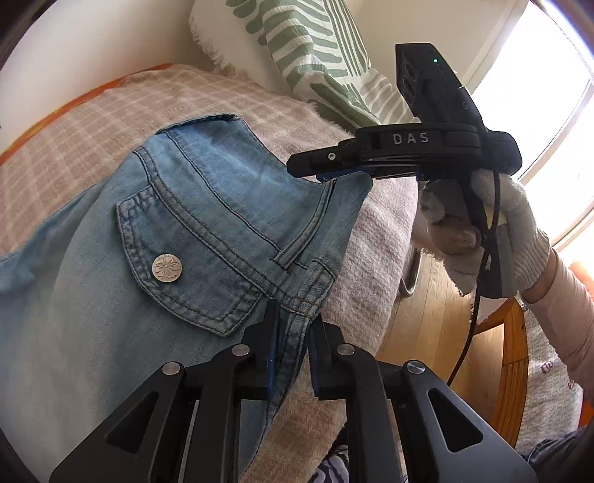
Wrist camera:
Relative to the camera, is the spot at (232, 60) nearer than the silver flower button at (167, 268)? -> Nope
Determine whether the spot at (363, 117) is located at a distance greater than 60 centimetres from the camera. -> Nope
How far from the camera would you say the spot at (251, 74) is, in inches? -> 14.7 inches
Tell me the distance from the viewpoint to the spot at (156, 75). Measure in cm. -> 29.7 centimetres
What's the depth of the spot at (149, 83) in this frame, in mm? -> 281 millimetres
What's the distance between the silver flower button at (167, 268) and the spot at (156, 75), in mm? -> 432 millimetres
